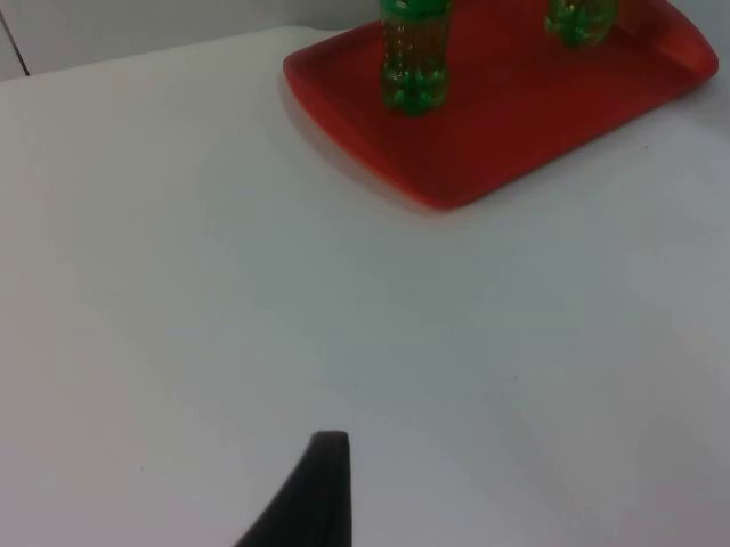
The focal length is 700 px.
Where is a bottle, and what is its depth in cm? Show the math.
Location: (414, 74)
Edges: (384, 57), (445, 57)
Span in the image = 445 - 384 = 61 px
Physical span: about 5.2 cm
Depth = focal length * physical span / span in the image = 700 * 5.2 / 61 = 59.7 cm
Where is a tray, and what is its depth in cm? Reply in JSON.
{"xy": [530, 99], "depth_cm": 65.1}
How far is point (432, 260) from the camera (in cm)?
53.0
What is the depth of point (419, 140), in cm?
61.4
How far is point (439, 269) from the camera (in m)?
0.52
